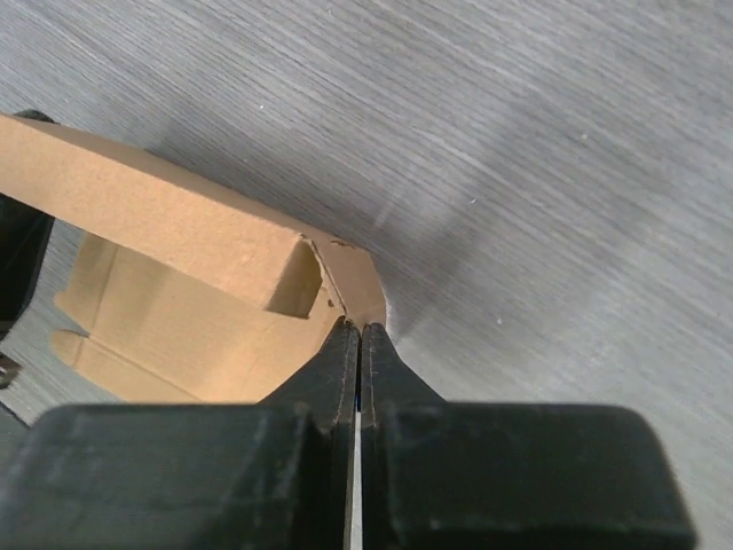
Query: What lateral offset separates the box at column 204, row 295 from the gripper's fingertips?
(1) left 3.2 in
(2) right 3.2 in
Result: 1
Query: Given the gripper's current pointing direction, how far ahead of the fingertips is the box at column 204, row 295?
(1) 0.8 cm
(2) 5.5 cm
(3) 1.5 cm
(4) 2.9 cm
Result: 2
